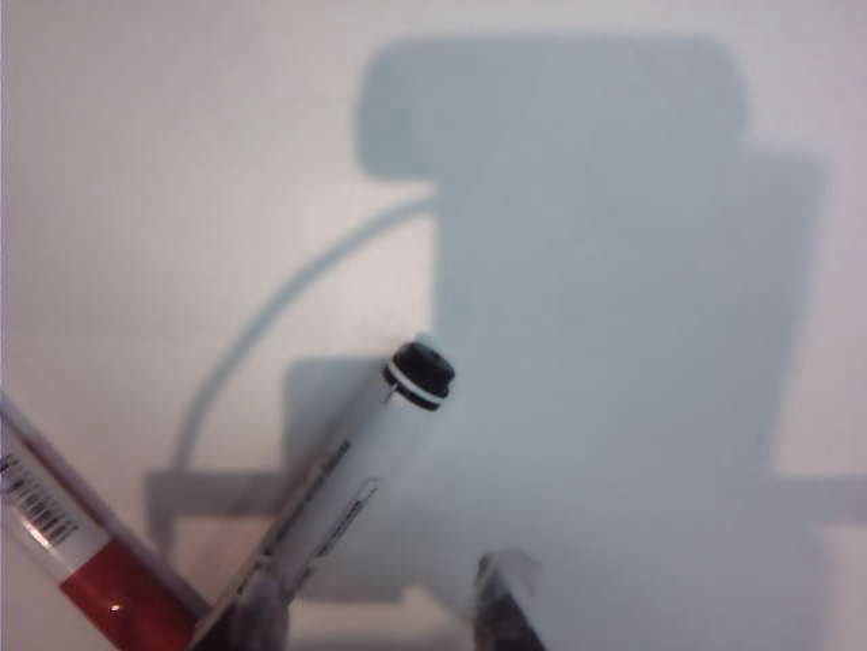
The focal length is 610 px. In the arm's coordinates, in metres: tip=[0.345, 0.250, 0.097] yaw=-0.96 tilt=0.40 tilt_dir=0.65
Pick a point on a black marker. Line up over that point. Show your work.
Black marker: at (352, 495)
Going straight down, the gripper lands at: (412, 445)
Offset right in the picture: about -0.013 m
Offset up in the picture: about -0.009 m
Picture right, in the arm's axes = (cos(yaw), sin(yaw)) = (cos(-0.96), sin(-0.96)) = (0.574, -0.819)
Picture up, in the arm's axes = (-sin(yaw), cos(yaw)) = (0.819, 0.574)
Move = offset right * picture right + offset up * picture up = -0.013 * (0.574, -0.819) + (-0.009) * (0.819, 0.574) = (-0.015, 0.005) m
New position = tip + move = (0.345, 0.250) + (-0.015, 0.005) = (0.330, 0.255) m
Length of the move = sqrt((-0.015)^2 + 0.005^2) = 0.016 m
Lined up to begin with (within 0.02 m)? 0.016 < 0.02, so yes
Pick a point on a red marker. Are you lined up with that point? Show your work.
Red marker: at (68, 543)
Going straight down, the gripper lands at: (412, 445)
Offset right in the picture: about -0.081 m
Offset up in the picture: about -0.024 m
Picture right, in the arm's axes = (cos(yaw), sin(yaw)) = (cos(-0.96), sin(-0.96)) = (0.574, -0.819)
Picture up, in the arm's axes = (-sin(yaw), cos(yaw)) = (0.819, 0.574)
Move = offset right * picture right + offset up * picture up = -0.081 * (0.574, -0.819) + (-0.024) * (0.819, 0.574) = (-0.066, 0.053) m
New position = tip + move = (0.345, 0.250) + (-0.066, 0.053) = (0.279, 0.303) m
Length of the move = sqrt((-0.066)^2 + 0.053^2) = 0.085 m
Lined up (within 0.02 m)? 0.085 >= 0.02, so no
